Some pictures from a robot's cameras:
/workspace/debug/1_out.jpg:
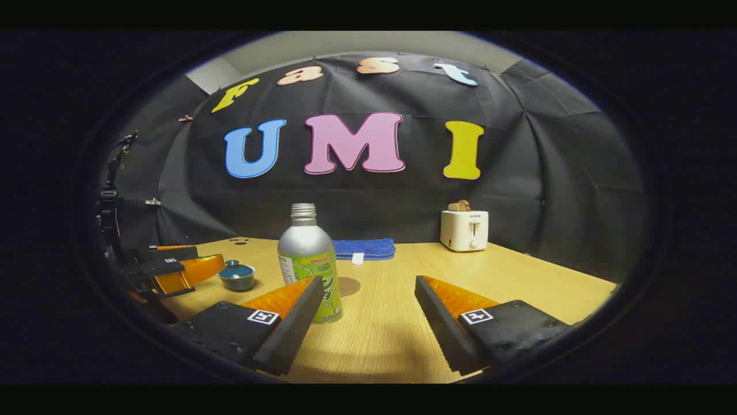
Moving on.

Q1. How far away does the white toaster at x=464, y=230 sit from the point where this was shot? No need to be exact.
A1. Somewhere near 50 cm.

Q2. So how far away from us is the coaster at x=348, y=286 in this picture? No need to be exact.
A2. Maybe 35 cm.

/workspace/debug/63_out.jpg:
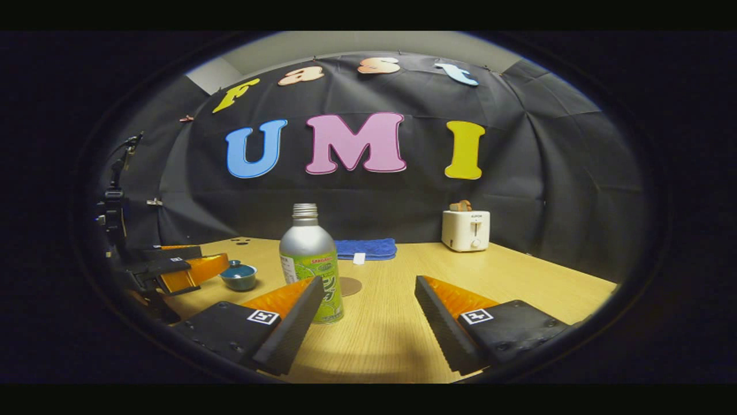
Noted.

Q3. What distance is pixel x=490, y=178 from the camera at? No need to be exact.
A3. I'd say 60 cm.

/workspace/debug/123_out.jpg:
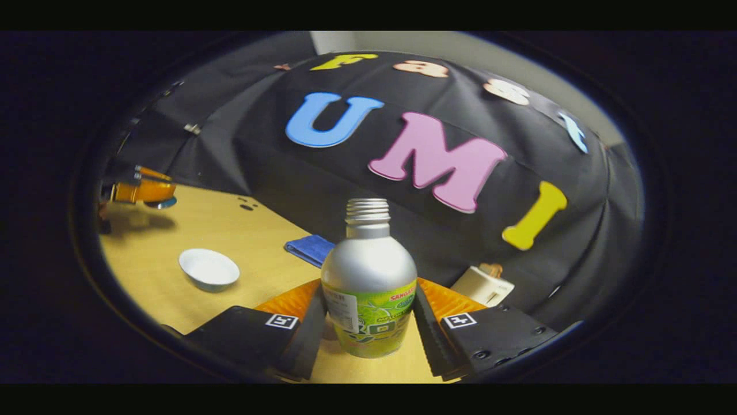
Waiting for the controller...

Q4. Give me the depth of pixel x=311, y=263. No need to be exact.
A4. Depth: 40 cm.

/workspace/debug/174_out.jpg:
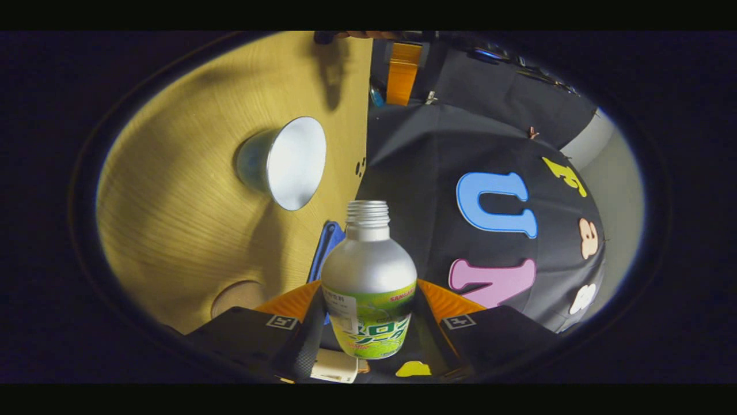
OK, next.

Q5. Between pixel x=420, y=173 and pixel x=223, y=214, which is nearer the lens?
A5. The nearer one is pixel x=223, y=214.

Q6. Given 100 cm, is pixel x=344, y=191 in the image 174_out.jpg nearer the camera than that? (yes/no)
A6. yes

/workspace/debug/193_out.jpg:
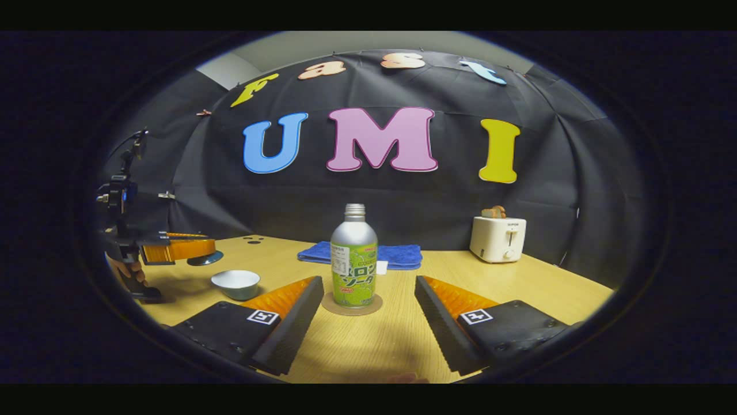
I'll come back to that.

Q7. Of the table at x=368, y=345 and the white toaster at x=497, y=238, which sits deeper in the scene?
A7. I think the white toaster.

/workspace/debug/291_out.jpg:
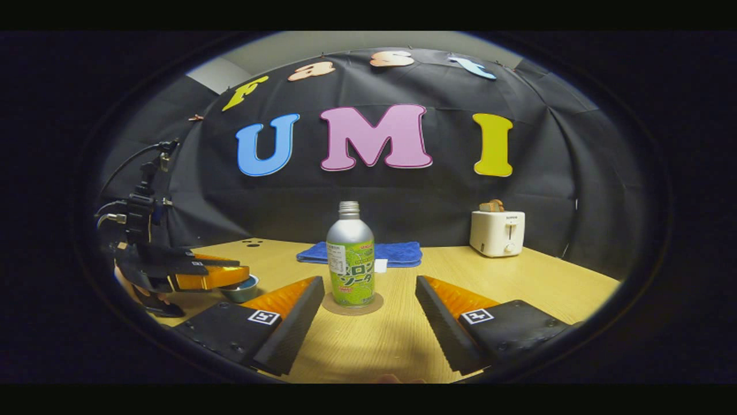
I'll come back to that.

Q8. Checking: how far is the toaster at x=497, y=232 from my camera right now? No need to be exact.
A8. Roughly 40 cm from the viewpoint.

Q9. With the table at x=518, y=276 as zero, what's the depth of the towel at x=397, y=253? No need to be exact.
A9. Roughly 22 cm farther from the camera.

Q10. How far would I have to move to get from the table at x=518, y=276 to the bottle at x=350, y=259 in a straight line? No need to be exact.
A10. Best guess: 36 cm.

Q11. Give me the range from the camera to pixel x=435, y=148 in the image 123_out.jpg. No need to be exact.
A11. 51 cm from the camera.

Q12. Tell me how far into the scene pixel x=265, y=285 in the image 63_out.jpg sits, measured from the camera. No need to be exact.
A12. Pixel x=265, y=285 in the image 63_out.jpg sits about 31 cm away.

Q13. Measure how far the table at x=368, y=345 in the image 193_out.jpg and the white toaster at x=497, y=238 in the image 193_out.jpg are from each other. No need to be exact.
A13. Best guess: 43 cm.

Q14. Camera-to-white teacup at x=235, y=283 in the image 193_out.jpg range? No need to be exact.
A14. Looks like 26 cm.

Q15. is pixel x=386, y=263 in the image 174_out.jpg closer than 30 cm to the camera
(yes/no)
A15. yes

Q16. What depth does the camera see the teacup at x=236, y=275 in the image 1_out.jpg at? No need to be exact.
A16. Its depth is about 26 cm.

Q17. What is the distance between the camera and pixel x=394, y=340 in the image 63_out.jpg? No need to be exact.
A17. The camera is 17 cm from pixel x=394, y=340 in the image 63_out.jpg.

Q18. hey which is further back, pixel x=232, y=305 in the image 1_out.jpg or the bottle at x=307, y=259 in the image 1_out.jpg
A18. The bottle at x=307, y=259 in the image 1_out.jpg, it's more distant.

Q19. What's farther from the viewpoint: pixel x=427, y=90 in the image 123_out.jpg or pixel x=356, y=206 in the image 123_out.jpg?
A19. Looks like pixel x=427, y=90 in the image 123_out.jpg.

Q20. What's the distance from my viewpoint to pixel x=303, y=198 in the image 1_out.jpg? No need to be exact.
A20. About 68 cm.

